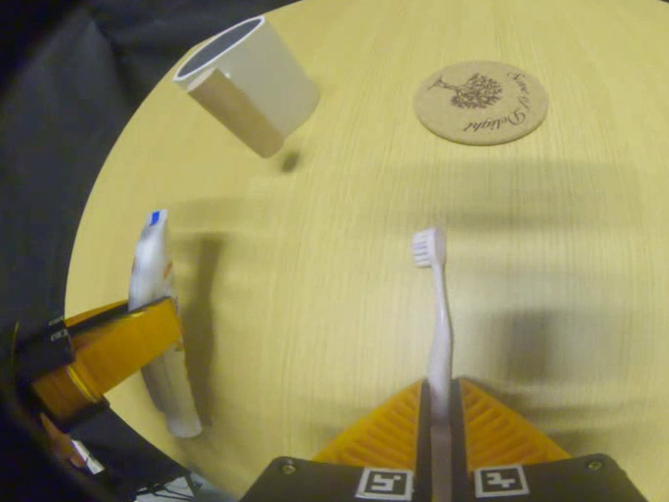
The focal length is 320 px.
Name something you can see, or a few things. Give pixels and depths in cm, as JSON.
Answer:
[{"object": "toothbrush", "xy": [441, 365], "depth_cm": 13.4}]

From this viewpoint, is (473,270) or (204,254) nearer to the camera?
(473,270)

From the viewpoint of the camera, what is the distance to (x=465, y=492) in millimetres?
54

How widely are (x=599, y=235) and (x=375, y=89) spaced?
0.195 metres

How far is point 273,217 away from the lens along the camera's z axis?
0.213 meters

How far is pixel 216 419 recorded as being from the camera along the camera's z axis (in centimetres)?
19.5

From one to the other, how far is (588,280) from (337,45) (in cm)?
32.3

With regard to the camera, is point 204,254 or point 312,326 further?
point 204,254

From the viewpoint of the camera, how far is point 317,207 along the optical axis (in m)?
0.199

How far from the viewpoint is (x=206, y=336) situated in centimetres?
21.5

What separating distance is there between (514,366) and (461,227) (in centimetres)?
8.5

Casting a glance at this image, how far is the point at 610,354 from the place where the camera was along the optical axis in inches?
3.95

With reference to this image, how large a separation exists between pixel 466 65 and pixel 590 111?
3.91 inches

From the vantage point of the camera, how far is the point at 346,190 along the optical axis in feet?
0.633

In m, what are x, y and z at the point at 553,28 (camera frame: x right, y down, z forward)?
(0.170, -0.239, 0.166)

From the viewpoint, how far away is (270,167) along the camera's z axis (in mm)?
230

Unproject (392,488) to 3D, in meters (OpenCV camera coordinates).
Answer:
(0.008, 0.069, 0.059)

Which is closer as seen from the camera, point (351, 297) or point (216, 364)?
point (351, 297)
